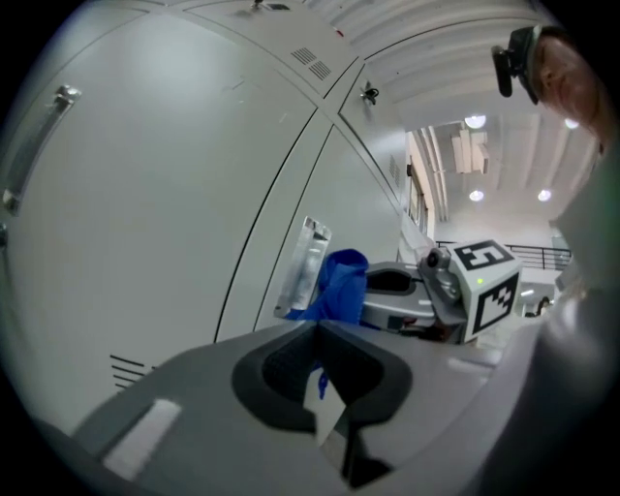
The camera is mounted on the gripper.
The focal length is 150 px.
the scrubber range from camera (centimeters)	No scrubber visible
pixel of the blue cloth	(340, 283)
the surface at (293, 232)–the surface at (412, 135) distance (centimeters)	420
